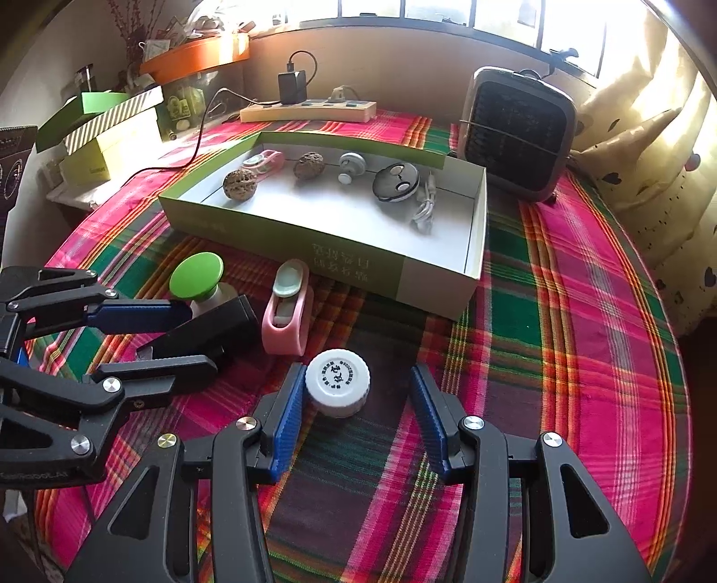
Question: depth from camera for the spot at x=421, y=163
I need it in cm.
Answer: 22.4 cm or so.

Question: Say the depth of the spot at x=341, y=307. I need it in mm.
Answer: Approximately 154 mm.

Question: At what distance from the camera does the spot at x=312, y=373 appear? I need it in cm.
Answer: It's about 10.9 cm away.

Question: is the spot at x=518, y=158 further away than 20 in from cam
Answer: No

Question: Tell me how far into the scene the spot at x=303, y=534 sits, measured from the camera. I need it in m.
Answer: 0.083 m from the camera.

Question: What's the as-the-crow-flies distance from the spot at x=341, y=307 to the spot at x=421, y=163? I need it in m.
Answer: I get 0.161 m.

